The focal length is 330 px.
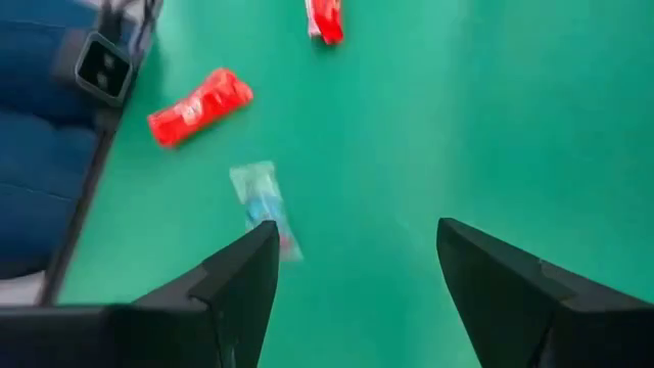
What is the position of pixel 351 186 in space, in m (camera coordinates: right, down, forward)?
(0.019, 0.002, 0.249)

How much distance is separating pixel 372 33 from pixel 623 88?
0.19 metres

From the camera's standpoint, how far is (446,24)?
271 millimetres

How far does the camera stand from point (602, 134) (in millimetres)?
230

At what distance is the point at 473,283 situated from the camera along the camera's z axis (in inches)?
3.33

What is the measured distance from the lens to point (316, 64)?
0.920ft

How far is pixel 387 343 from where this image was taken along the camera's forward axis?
0.718 ft

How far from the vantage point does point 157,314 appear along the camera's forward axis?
4.2cm

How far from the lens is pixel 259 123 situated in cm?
27.5

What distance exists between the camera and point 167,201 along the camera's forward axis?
270 millimetres

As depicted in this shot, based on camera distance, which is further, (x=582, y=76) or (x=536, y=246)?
(x=582, y=76)

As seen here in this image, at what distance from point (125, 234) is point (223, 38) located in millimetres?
191

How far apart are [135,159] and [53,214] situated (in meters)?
0.08

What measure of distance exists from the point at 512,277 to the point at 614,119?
0.788ft

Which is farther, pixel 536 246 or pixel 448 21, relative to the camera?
pixel 448 21

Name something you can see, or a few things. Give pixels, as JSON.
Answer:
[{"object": "clear candy", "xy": [264, 204]}]

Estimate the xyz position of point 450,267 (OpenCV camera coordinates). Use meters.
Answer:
(0.036, 0.024, 0.097)

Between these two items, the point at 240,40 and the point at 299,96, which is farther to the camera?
the point at 240,40
